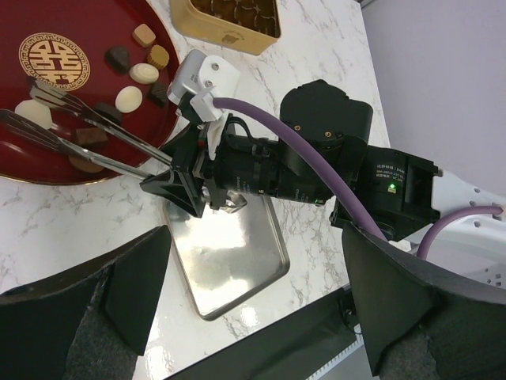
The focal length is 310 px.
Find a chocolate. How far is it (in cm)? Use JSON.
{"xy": [116, 55], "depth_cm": 39.1}
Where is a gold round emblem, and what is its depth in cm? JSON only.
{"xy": [51, 58], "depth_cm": 35.8}
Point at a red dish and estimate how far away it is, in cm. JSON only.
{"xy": [74, 28], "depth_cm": 38.0}
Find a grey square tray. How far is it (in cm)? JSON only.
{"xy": [232, 255], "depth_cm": 47.6}
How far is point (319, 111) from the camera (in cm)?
22.3
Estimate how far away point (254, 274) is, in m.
0.496
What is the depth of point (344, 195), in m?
0.150
